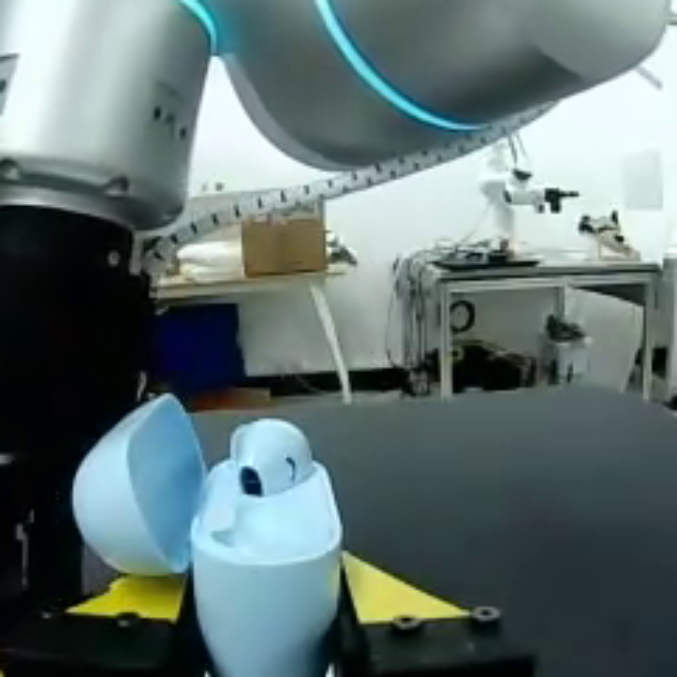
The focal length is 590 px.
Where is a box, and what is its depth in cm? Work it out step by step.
Pixel: (282, 245)
Endpoints: (241, 248), (325, 239)
Size in pixels = sqrt((325 - 241)^2 + (248 - 239)^2) = 84 px
Real size: about 34.6 cm
Depth = focal length * real size / size in pixels = 590 * 34.6 / 84 = 243.0 cm
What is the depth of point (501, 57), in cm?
15.2
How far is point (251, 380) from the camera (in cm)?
318.0
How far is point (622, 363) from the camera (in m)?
2.471
